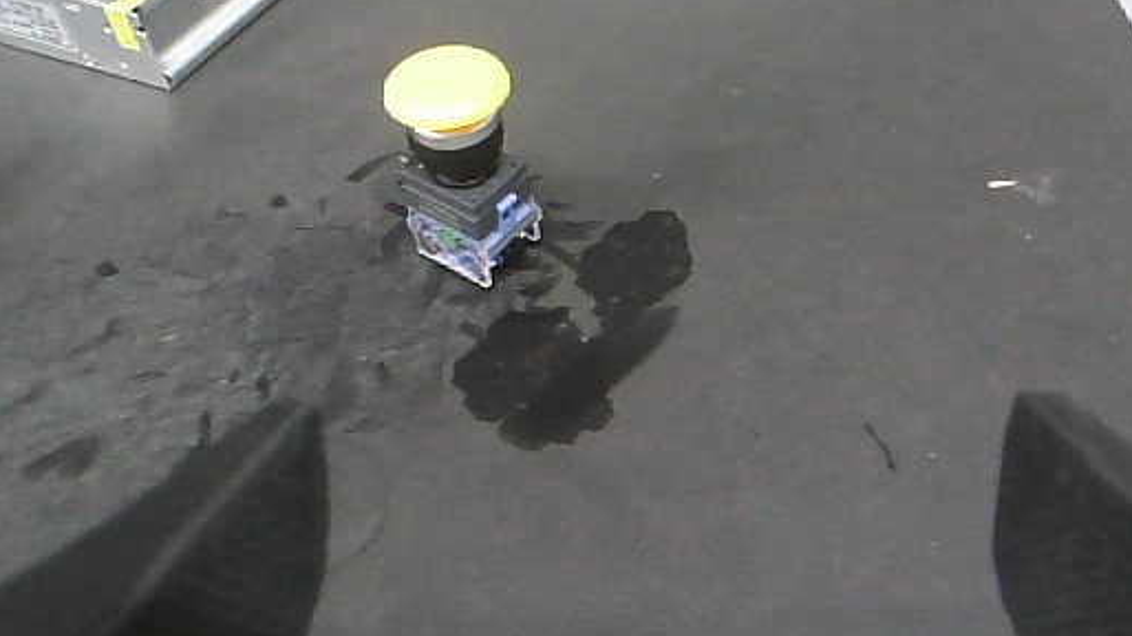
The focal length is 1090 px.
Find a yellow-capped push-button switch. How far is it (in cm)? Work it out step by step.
Pixel: (449, 89)
Endpoints: (385, 89), (510, 89)
Size in pixels = 510 - 385 = 125 px
Physical size ≈ 3.8 cm
Depth = focal length × physical size / size in pixels = 1090 × 3.8 / 125 = 33.1 cm
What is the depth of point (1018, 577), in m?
0.114
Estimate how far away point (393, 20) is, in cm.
49.3
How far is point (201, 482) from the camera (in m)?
0.096
